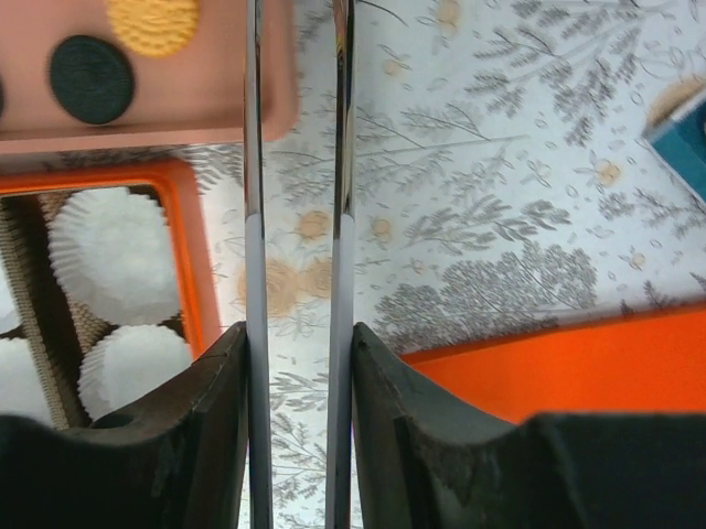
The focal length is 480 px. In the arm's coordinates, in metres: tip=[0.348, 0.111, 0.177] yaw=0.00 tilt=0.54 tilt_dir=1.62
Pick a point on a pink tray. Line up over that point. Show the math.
Pink tray: pixel (186, 109)
Where the gripper would land: (311, 210)
Offset right in the image ≈ -0.071 m
Offset up in the image ≈ 0.064 m
Image right, in the arm's axes = (cos(yaw), sin(yaw)) = (cos(0.00), sin(0.00)) = (1.000, 0.000)
Image up, in the arm's axes = (-sin(yaw), cos(yaw)) = (0.000, 1.000)
Move = offset right × image right + offset up × image up = -0.071 × (1.000, 0.000) + 0.064 × (0.000, 1.000) = (-0.071, 0.064) m
Target = tip + move = (0.348, 0.111) + (-0.071, 0.064) = (0.277, 0.175) m
Length of the move = √((-0.071)² + 0.064²) = 0.096 m
Lined up already (within 0.02 m)? 0.096 ≥ 0.02, so no
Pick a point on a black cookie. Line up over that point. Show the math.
Black cookie: pixel (89, 66)
Where the gripper would land: (311, 210)
Offset right in the image ≈ -0.118 m
Offset up in the image ≈ 0.087 m
Image right, in the arm's axes = (cos(yaw), sin(yaw)) = (cos(0.00), sin(0.00)) = (1.000, 0.000)
Image up, in the arm's axes = (-sin(yaw), cos(yaw)) = (0.000, 1.000)
Move = offset right × image right + offset up × image up = -0.118 × (1.000, 0.000) + 0.087 × (0.000, 1.000) = (-0.118, 0.087) m
Target = tip + move = (0.348, 0.111) + (-0.118, 0.087) = (0.230, 0.198) m
Length of the move = √((-0.118)² + 0.087²) = 0.147 m
Lined up already (within 0.02 m)? 0.147 ≥ 0.02, so no
